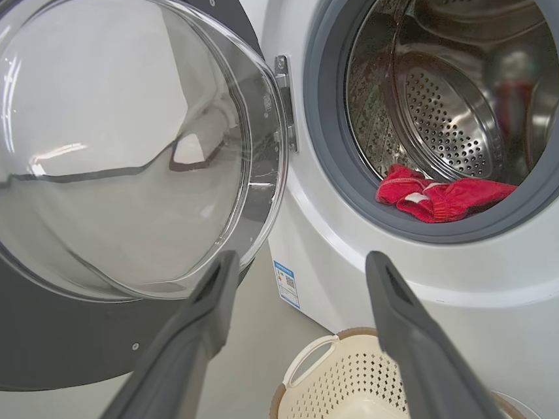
Prompt: Say whether the surface at (365, 146) is located less than 300 millimeters from the camera that shot this.
Response: no

Prompt: Estimate the distance that separates the surface at (365, 146) and the surface at (472, 92).
Response: 233 millimeters

Prompt: If you measured straight from the surface at (430, 58) to the surface at (221, 417) with a ruler, what would you get?
Response: 817 millimeters

Prompt: Find the distance between the surface at (472, 92) and the camera.
Response: 640 millimeters

Prompt: Under 1000 millimeters from the camera, the surface at (356, 187)?
Response: yes

Prompt: Which is nearer in depth, the surface at (528, 399) or the surface at (430, 58)?
Response: the surface at (528, 399)

